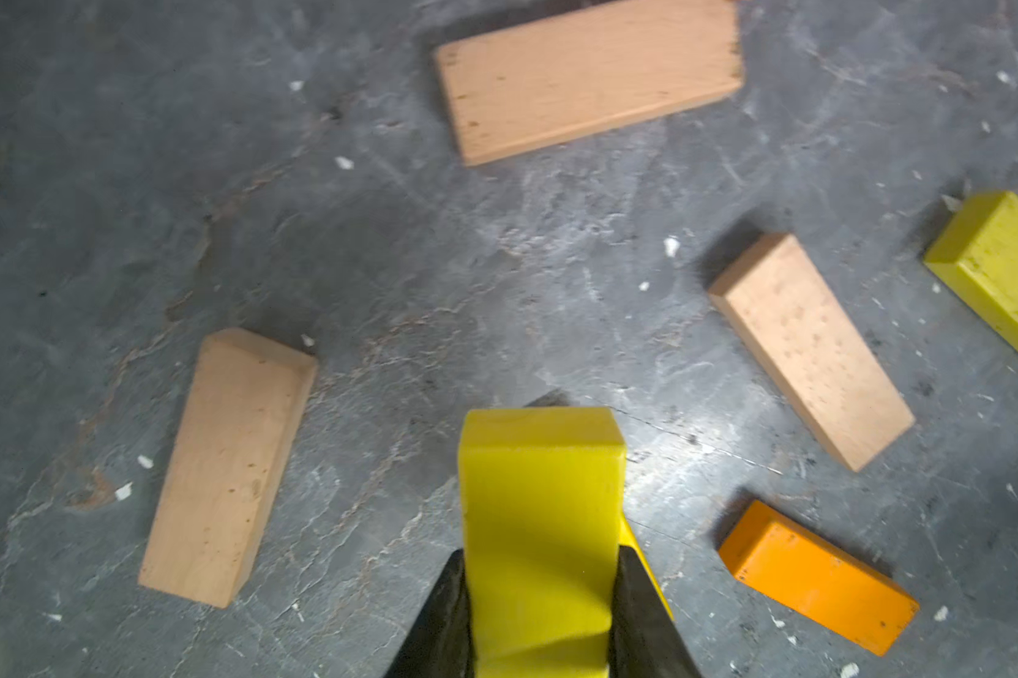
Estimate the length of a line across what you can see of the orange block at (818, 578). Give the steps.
Real size ≈ 2.9 cm
Edge pixels: (799, 612), (837, 548)
Apparent size = √((837 - 799)² + (612 - 548)²) = 74 px
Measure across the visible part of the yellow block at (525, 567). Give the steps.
Real size ≈ 2.7 cm
Edge pixels: (465, 567), (616, 567)
Apparent size = 616 - 465 = 151 px
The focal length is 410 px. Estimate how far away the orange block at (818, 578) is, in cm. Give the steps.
Distance = focal length · real size / apparent size = 410 · 2.9 / 74 = 16.1 cm
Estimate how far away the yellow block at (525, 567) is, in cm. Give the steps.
Distance = focal length · real size / apparent size = 410 · 2.7 / 151 = 7.3 cm
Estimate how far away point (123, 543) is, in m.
0.150
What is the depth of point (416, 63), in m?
0.127
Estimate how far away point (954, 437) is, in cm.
17.6
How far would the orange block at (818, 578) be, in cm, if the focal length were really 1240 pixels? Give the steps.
Distance = focal length · real size / apparent size = 1240 · 2.9 / 74 = 48.6 cm
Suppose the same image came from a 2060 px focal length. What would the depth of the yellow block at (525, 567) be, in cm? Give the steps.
Distance = focal length · real size / apparent size = 2060 · 2.7 / 151 = 36.8 cm
